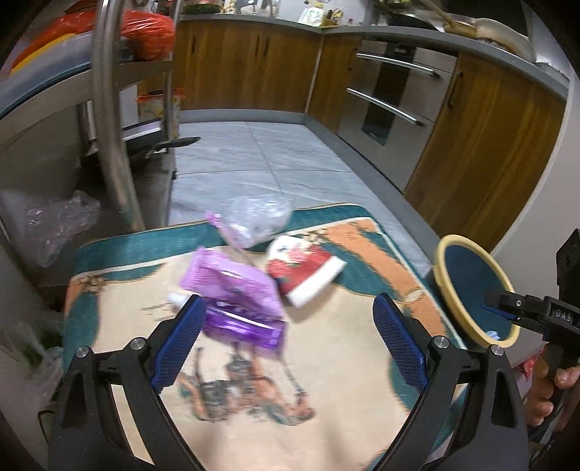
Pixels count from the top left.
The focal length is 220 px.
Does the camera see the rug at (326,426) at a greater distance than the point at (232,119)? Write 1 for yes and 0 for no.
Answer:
0
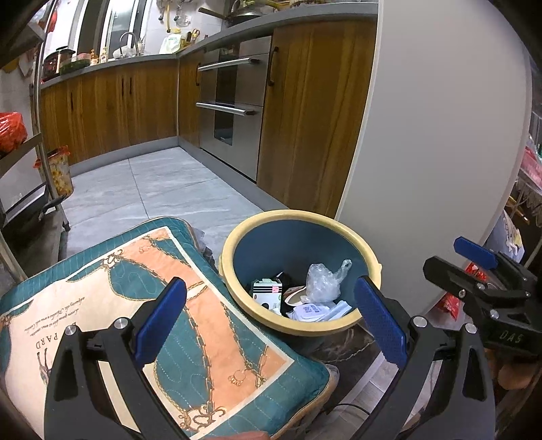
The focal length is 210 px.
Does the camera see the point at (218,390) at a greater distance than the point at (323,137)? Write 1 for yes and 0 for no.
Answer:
0
